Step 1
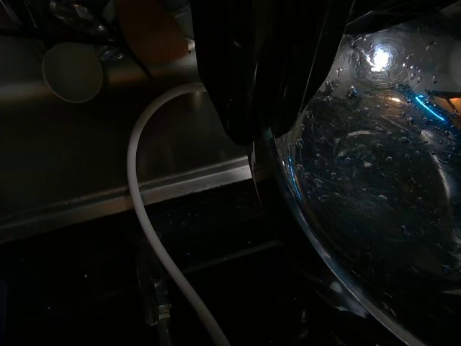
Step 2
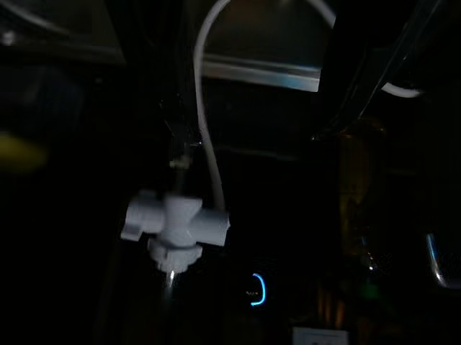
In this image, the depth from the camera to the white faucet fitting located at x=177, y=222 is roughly 9 inches.
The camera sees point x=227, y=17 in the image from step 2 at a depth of 16 inches.
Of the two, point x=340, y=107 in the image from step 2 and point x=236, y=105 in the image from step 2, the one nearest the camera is point x=340, y=107 in the image from step 2.
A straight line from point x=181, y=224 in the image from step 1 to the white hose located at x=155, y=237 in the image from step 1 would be 3 inches long.
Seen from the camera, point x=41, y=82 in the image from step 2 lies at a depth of 16 inches.
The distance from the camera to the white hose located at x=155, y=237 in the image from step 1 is 13 inches.
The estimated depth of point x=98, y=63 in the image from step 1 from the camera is 15 inches.
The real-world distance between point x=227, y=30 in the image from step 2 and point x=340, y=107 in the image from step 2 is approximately 15 inches.
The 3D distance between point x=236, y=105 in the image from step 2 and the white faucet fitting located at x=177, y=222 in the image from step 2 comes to 11 inches.
